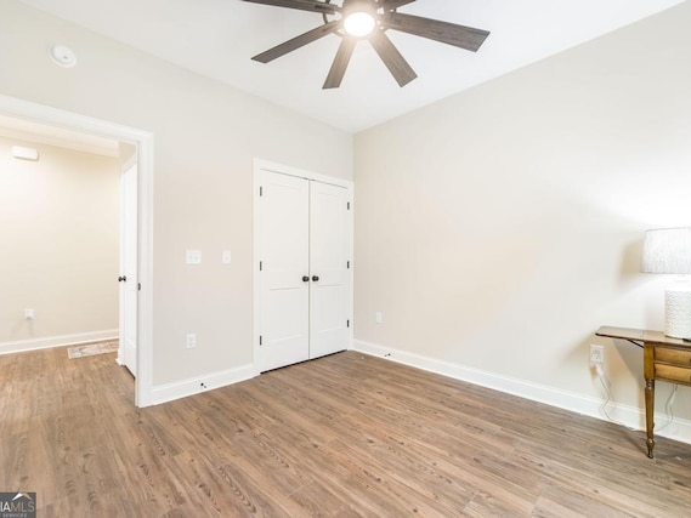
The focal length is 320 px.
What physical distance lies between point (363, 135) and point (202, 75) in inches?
76.0

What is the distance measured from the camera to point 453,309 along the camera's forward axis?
318 cm

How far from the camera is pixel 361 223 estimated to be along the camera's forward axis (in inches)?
161

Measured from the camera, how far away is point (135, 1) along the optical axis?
2051 mm

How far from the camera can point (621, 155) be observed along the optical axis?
2267mm

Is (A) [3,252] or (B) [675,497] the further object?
(A) [3,252]

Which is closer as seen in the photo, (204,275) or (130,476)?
(130,476)

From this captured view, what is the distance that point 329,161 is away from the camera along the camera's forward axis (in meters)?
3.90

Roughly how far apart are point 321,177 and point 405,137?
1.06m

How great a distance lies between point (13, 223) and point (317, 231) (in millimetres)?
3770

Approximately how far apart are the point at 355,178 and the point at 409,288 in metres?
1.62

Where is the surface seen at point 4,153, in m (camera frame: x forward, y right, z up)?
(3.89, -4.15, 1.28)

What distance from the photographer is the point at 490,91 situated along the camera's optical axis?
291cm

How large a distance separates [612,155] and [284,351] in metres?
3.34

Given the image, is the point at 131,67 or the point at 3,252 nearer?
the point at 131,67

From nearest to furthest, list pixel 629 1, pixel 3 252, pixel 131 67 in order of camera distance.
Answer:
1. pixel 629 1
2. pixel 131 67
3. pixel 3 252

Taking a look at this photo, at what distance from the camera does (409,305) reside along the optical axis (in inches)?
140

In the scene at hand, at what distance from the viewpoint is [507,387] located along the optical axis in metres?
2.81

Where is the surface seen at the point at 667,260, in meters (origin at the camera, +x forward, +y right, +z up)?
(1.85, 1.88, -0.01)

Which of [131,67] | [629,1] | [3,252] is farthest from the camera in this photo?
[3,252]

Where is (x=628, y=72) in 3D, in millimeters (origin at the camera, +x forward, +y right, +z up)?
(2220, 1987, 1313)

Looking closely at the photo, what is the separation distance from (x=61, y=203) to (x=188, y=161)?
2.86m

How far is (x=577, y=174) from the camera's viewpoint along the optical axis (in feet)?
8.05
